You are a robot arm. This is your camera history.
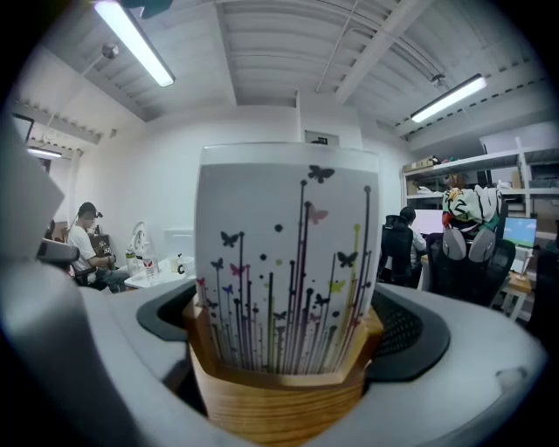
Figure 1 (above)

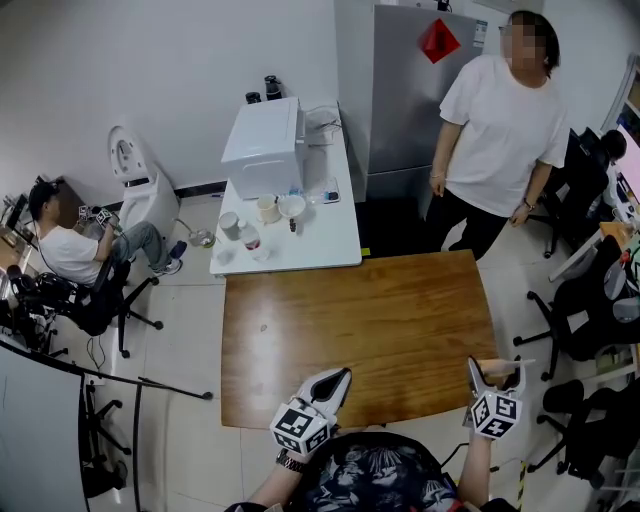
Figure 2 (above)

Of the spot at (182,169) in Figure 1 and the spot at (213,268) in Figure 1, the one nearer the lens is the spot at (213,268) in Figure 1.
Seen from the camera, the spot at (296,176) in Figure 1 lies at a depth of 2.6 in.
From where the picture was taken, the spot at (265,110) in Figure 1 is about 62.0 in away.
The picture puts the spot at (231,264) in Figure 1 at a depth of 2.7 in.
